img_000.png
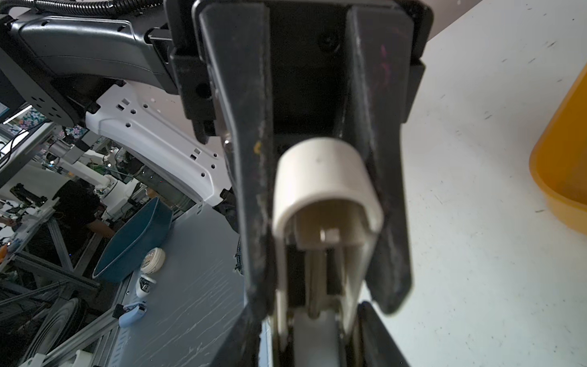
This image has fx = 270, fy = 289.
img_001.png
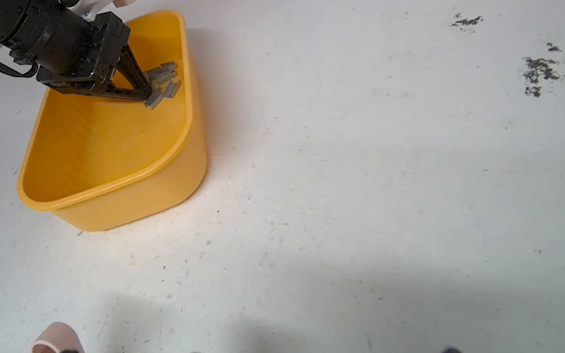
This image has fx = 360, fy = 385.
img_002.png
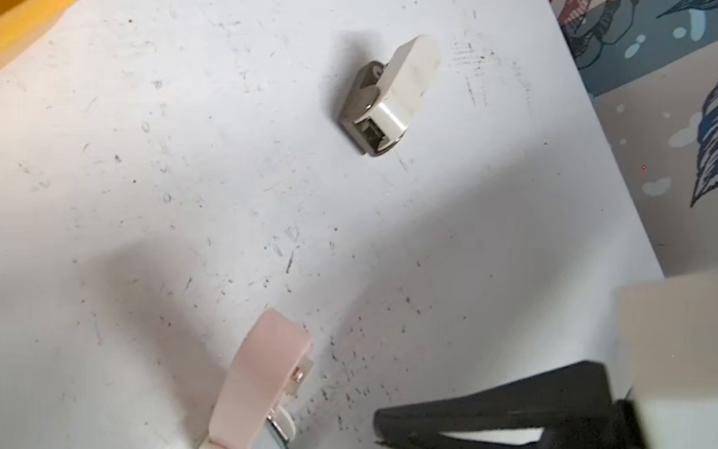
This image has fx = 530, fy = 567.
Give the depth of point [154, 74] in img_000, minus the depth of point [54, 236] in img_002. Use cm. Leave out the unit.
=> 6.3
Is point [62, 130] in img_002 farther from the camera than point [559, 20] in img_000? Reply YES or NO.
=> NO
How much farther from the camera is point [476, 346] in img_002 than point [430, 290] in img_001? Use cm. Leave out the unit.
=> 10.5
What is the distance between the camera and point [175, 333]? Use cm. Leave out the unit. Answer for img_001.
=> 26.0
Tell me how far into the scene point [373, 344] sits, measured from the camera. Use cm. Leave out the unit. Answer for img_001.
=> 23.1
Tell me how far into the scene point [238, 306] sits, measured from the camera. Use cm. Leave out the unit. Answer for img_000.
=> 47.8
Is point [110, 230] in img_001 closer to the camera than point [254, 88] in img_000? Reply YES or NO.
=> NO
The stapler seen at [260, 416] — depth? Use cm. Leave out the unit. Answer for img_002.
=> 15.3
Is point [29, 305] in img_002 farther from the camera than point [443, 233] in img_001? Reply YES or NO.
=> NO
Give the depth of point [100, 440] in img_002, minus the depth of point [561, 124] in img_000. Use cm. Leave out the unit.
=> -10.2
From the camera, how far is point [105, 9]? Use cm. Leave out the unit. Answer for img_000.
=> 24.5
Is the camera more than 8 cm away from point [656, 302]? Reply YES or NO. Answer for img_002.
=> YES
